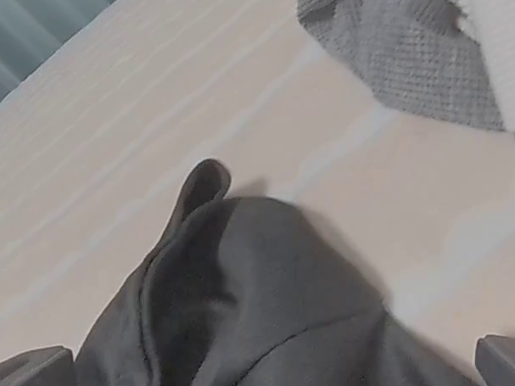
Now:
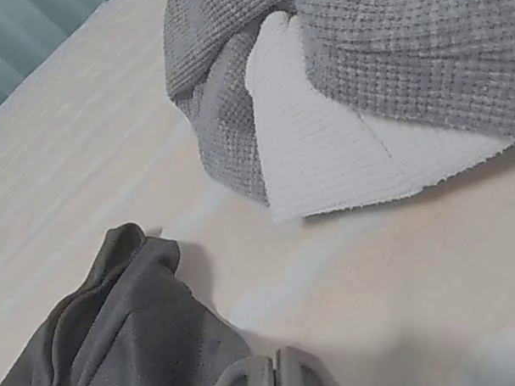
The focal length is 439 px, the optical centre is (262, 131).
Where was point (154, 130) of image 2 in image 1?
[267, 59]
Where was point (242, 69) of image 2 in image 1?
out of view
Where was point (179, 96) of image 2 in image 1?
[317, 12]
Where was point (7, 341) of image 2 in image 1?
[73, 301]
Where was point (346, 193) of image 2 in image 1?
out of view
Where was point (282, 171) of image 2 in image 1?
out of view
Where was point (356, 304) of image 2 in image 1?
out of view
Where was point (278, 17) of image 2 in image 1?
out of view
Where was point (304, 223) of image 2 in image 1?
out of view
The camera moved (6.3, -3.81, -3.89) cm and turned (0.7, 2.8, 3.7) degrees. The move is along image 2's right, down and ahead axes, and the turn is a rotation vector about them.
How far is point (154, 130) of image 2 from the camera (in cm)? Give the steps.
In image 1: (267, 59)
Lens distortion: small
With the camera's turn undone = (267, 59) rotated by (-0.7, -2.8, -3.7) degrees = (241, 65)
Disparity in x = 241 - 154 = 87 px
Pixels from centre = 241 - 262 = -21 px
Depth = (focal length × move right - pixels from centre × move ahead) / disparity = (439 × 6.3 - (-21) × (-3.89)) / 87 = (2765.7 - 81.69) / 87 = 2684.01 / 87 = 30.9 cm
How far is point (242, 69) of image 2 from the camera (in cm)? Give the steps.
In image 1: out of view, so can't triangulate
Estimated depth ≈ 20.4 cm
